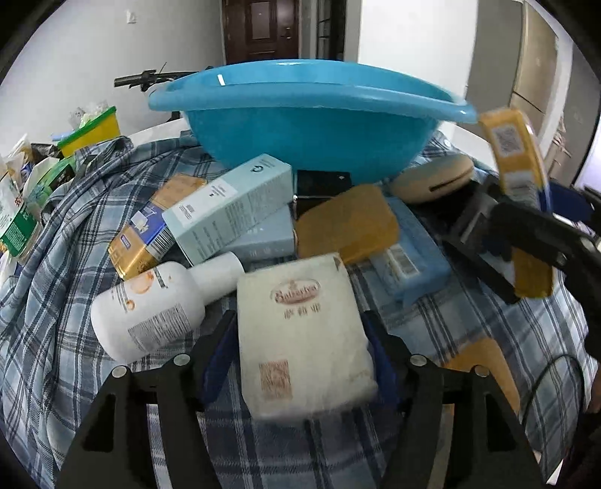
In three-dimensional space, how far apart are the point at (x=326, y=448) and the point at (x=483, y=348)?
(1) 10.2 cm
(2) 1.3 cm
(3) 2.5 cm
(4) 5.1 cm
1
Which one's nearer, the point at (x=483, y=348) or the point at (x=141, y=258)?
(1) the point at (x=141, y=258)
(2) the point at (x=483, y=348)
2
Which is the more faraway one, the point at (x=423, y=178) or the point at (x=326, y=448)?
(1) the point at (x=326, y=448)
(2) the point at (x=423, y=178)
2
